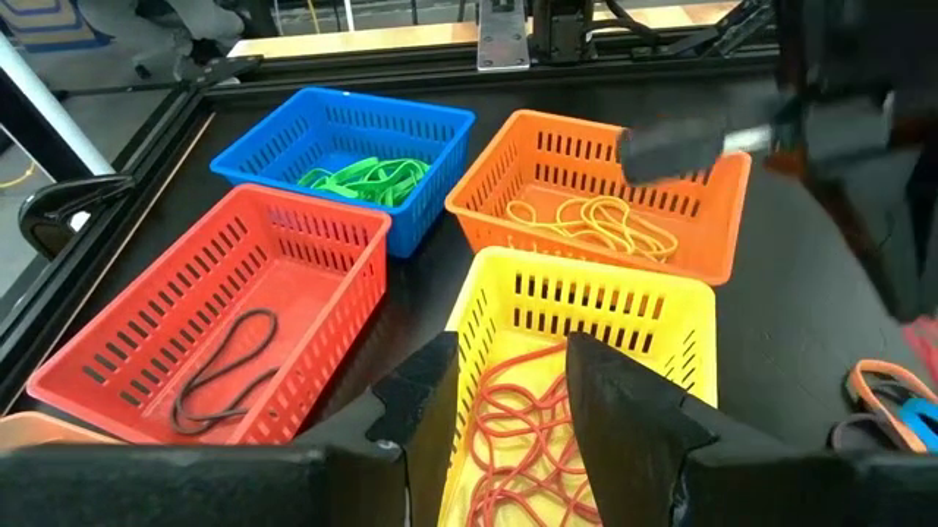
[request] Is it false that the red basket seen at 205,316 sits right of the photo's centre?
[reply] Yes.
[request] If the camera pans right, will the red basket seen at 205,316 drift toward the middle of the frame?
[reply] No.
